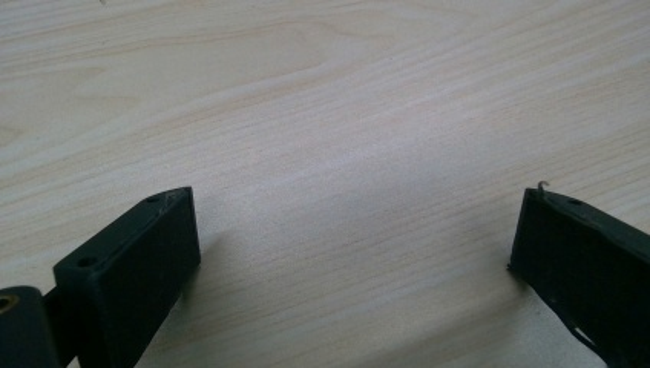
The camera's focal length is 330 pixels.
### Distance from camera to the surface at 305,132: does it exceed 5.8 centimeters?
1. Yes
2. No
1.

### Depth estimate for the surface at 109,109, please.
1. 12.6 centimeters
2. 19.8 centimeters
1.

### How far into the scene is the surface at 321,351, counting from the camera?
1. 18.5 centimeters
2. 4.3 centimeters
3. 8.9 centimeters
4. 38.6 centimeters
3.

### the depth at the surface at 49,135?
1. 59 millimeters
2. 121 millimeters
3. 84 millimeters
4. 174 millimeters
2.

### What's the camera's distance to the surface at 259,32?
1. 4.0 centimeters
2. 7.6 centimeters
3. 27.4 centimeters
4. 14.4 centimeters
4.

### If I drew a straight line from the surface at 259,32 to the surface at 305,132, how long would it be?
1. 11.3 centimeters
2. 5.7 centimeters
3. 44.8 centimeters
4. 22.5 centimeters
2.

